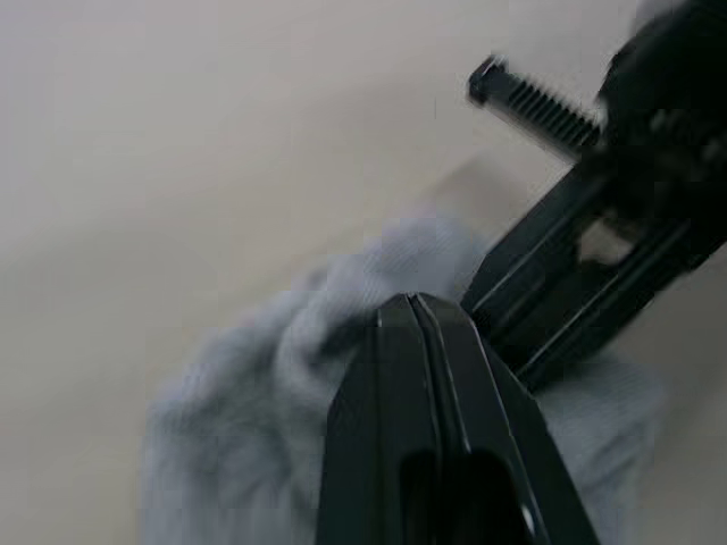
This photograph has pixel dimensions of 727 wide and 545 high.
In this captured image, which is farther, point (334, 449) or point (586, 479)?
point (586, 479)

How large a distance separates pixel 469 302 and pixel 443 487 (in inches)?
1.87

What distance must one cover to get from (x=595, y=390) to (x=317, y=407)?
59mm

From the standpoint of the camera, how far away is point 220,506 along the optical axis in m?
0.081

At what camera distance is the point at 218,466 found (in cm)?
8.3

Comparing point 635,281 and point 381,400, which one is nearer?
point 381,400

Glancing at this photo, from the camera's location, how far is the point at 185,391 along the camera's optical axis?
0.084 m

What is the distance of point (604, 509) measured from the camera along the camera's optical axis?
0.086m

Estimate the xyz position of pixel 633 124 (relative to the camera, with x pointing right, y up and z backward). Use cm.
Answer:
(6.3, 3.4, -10.1)

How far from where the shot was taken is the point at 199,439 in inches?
3.28

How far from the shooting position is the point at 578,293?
0.312 feet

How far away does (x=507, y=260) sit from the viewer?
0.329 feet

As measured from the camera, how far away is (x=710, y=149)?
0.311 feet

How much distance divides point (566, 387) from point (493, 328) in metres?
0.020

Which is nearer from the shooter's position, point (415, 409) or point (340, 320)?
point (415, 409)

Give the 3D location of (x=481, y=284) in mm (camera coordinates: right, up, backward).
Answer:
(27, -3, -100)

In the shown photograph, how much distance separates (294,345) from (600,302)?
0.065 metres

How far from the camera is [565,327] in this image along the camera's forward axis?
0.092 m

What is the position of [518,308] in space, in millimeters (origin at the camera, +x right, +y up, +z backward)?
(34, -8, -96)

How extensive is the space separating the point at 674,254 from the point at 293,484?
0.095 meters

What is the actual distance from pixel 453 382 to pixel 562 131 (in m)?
0.099
